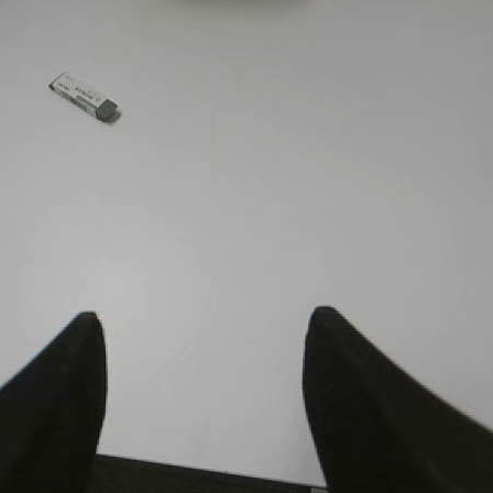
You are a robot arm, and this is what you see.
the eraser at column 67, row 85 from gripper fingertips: 353mm
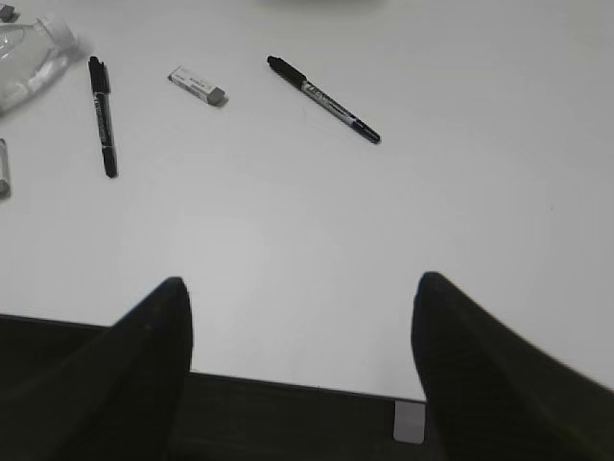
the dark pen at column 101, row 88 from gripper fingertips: 403mm
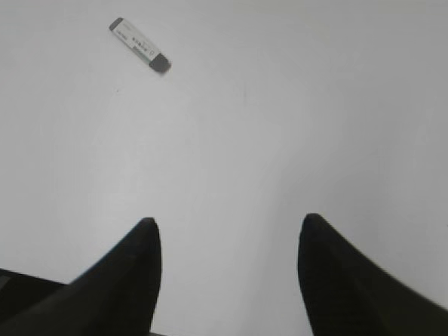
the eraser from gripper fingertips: 266mm
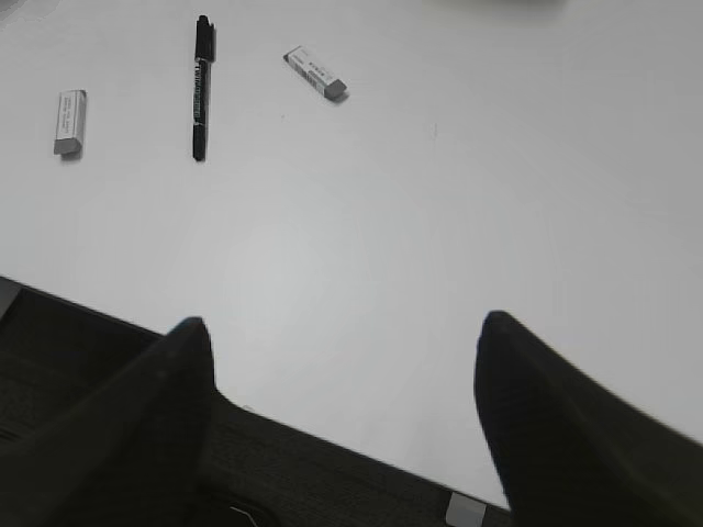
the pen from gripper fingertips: 395mm
